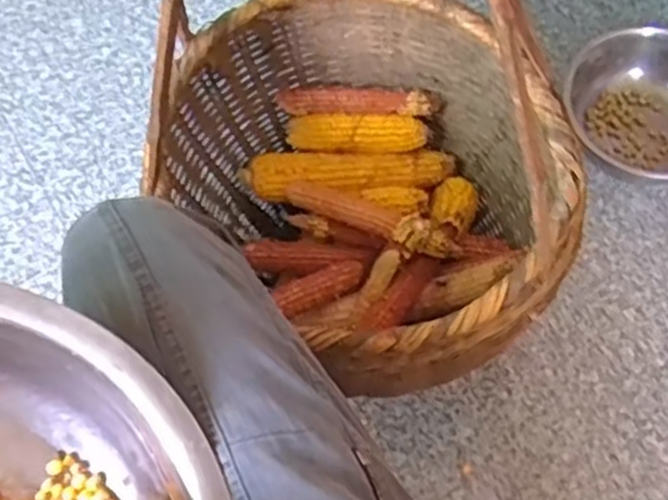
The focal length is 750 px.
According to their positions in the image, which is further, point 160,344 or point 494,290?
point 494,290

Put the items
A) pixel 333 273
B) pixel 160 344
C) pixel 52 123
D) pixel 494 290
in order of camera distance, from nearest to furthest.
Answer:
pixel 160 344 < pixel 494 290 < pixel 333 273 < pixel 52 123

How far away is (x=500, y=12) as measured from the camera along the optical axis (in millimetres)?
427

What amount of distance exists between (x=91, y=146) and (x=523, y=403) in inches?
26.14

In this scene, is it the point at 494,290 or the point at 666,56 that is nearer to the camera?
the point at 494,290

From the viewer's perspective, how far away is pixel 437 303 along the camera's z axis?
0.770 metres

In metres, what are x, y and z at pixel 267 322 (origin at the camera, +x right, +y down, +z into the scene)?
(-0.043, 0.047, 0.491)

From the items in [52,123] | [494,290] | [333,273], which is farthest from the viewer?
[52,123]

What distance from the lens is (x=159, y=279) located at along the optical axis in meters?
0.479

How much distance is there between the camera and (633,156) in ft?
3.179

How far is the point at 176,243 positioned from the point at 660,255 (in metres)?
0.659

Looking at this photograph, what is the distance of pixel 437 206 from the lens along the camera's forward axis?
87.5cm

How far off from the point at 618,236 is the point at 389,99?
34.4 cm

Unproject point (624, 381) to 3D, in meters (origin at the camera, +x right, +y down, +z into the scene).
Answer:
(0.338, 0.153, 0.856)

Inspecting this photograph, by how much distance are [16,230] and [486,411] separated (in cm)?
64.1

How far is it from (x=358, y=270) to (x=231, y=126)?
219mm

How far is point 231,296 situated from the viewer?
1.594 ft

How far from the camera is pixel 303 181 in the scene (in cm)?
84.9

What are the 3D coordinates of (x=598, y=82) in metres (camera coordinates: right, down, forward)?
(0.359, -0.228, 0.991)

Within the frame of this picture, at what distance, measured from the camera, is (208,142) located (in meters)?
0.834

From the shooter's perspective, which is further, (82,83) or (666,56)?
(82,83)

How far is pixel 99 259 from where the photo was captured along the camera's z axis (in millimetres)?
496

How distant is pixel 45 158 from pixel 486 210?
60.3 centimetres
